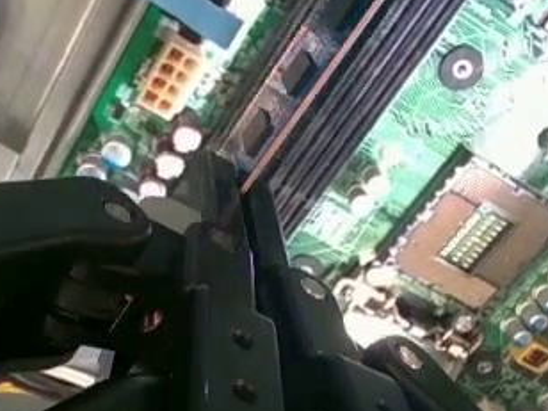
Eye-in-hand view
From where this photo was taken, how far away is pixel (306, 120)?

0.191 meters

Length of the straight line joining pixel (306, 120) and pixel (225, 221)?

0.066 meters

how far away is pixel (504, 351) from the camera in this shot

0.242 meters

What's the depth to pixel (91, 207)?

0.105 meters

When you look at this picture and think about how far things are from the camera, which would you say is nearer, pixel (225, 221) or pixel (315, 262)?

Pixel (225, 221)

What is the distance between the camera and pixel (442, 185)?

0.210 meters

